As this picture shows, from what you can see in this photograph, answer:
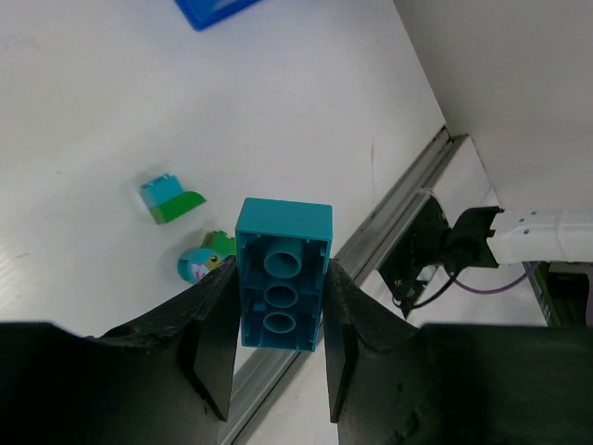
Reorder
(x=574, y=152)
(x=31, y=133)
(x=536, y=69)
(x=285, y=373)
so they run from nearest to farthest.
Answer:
(x=31, y=133), (x=285, y=373), (x=536, y=69), (x=574, y=152)

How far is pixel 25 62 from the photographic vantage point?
31.5 cm

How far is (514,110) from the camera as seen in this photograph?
67.0 centimetres

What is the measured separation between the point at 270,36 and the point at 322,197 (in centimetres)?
22.3

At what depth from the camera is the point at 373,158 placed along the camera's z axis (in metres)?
0.584

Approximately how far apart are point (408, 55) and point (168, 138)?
1.582ft

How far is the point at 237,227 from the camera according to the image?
0.120 metres

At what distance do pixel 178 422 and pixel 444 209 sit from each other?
68.8 centimetres

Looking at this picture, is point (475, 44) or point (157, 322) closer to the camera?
point (157, 322)

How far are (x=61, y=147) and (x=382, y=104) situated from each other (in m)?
0.469

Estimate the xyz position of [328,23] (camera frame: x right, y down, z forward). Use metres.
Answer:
(0.048, -0.301, 0.538)

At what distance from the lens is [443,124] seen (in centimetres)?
71.8

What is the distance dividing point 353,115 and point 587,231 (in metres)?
0.336

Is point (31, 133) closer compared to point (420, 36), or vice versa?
point (31, 133)

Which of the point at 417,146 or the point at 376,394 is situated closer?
the point at 376,394

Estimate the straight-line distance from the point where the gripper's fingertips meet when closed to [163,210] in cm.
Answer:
23.6

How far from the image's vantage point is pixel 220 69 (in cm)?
42.8

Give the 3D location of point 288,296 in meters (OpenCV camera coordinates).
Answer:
(-0.003, 0.027, 0.141)

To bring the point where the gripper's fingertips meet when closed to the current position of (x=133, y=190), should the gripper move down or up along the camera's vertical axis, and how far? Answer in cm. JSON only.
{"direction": "up", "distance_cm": 5.2}

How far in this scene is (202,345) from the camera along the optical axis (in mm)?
82

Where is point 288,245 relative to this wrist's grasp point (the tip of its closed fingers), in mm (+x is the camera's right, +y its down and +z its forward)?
(3, -10, -25)

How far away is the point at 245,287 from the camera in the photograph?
0.443 ft

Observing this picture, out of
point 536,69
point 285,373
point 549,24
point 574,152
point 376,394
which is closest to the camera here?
point 376,394

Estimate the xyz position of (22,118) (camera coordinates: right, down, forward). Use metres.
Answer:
(-0.237, -0.093, 0.311)

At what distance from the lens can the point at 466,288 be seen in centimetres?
72.1

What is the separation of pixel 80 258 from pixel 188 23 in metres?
0.279

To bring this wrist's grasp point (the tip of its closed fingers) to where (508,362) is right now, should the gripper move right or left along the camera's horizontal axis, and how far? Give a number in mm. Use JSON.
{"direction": "right", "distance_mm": 24}
